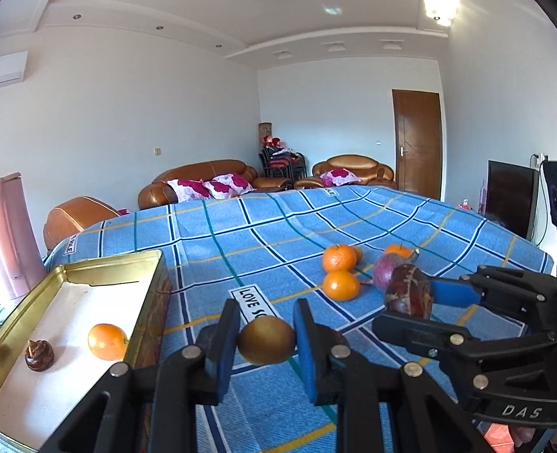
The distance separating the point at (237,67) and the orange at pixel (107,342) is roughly 187.6 in.
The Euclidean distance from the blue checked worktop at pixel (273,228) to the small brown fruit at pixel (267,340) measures 15.5 in.
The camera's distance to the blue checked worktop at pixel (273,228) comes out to 19.1 in.
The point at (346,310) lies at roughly 9.5 in from the camera.
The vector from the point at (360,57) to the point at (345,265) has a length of 185.0 in.
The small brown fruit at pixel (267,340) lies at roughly 3.7 in from the camera.
